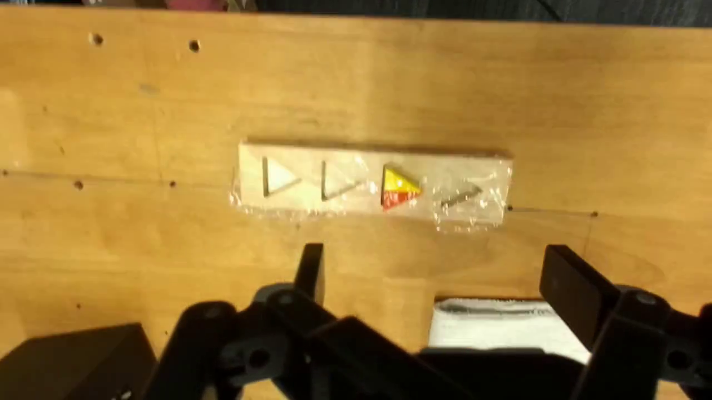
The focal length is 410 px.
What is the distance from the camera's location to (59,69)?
1.100 ft

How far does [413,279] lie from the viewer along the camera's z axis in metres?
0.38

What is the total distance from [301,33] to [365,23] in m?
0.05

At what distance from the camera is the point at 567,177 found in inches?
13.00

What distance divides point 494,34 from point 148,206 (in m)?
0.33

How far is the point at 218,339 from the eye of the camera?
9.6 cm

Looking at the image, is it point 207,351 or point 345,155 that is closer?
point 207,351

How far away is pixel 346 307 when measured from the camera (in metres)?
0.39

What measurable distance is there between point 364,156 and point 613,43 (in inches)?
7.80

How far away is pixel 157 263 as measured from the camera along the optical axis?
391 millimetres

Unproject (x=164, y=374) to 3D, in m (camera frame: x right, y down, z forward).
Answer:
(-0.040, 0.036, 0.085)

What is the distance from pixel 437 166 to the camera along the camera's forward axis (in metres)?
0.32

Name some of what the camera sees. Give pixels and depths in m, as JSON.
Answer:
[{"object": "dark block", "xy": [83, 361], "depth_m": 0.368}]

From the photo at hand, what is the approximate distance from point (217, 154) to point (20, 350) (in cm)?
30.0

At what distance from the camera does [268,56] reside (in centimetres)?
31.8

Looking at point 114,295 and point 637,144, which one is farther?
point 114,295

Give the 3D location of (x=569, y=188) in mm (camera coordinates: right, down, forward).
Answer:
(173, -11, 333)

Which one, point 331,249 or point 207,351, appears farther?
point 331,249
